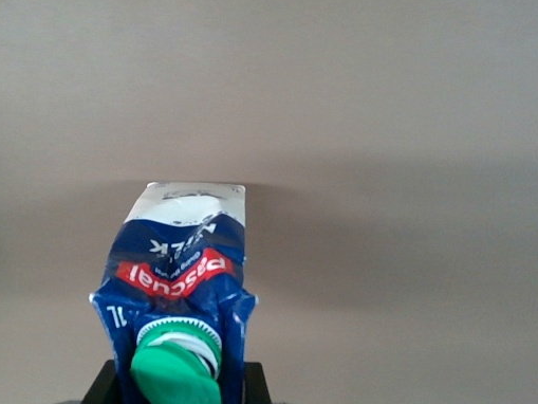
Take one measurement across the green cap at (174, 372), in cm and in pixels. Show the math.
Real size ≈ 2.8 cm
Opposite edges: (131, 372), (209, 372)
Apparent size = 209 - 131 = 78 px
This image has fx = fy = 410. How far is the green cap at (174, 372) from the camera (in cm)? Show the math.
Depth = focal length · real size / apparent size = 410 · 2.8 / 78 = 14.7 cm
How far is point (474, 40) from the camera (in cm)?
31.9
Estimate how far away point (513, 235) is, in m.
0.369
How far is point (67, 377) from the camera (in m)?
0.450
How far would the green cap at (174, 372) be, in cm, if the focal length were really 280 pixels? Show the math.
Depth = focal length · real size / apparent size = 280 · 2.8 / 78 = 10.1 cm
